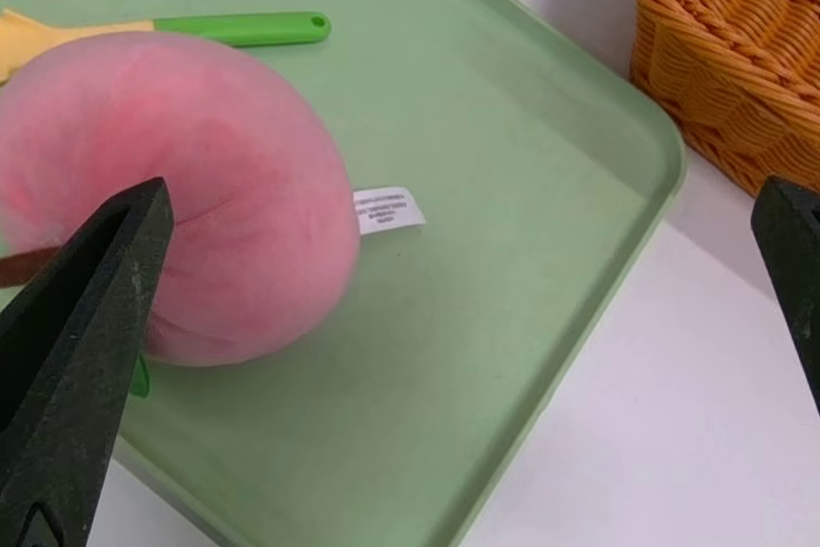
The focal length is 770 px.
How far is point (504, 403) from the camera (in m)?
0.299
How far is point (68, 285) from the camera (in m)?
0.095
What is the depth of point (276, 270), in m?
0.228
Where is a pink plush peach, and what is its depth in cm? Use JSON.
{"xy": [133, 107], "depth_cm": 21.7}
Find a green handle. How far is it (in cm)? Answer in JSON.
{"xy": [275, 27], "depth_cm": 33.3}
